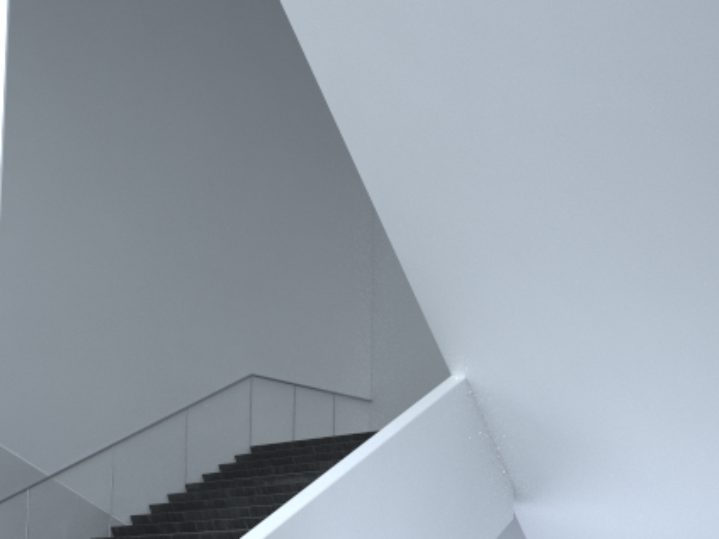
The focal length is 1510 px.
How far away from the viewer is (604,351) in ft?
47.4

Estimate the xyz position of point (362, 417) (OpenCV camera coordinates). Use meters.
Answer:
(0.06, 2.52, 25.64)

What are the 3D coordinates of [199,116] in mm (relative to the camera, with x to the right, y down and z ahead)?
(-2349, -2243, 22848)

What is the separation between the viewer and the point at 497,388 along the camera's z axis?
54.0 ft

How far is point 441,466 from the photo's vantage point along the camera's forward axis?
15.9m

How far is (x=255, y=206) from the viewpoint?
23.8 m

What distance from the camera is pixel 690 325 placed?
1319 centimetres

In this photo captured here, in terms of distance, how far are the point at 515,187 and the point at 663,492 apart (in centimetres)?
420

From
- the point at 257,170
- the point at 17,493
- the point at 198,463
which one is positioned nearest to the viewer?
the point at 17,493

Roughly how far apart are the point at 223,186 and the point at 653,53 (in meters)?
12.8

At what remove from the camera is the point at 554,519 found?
17.9m

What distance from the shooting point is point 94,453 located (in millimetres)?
20083

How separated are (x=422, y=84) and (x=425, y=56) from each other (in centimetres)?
37

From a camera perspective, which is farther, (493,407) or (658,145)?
(493,407)

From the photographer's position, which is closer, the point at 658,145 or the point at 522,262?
the point at 658,145

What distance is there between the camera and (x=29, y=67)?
1999cm

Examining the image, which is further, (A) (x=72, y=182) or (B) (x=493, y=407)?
(A) (x=72, y=182)

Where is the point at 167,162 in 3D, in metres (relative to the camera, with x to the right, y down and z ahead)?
(-2.74, -1.51, 22.09)

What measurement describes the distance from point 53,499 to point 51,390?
54.9 inches

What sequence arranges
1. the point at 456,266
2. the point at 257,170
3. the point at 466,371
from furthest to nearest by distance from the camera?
the point at 257,170 > the point at 466,371 > the point at 456,266

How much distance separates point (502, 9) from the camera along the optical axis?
1187 cm

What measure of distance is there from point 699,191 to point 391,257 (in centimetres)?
1442

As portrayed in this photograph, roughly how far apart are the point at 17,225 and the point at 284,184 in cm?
597
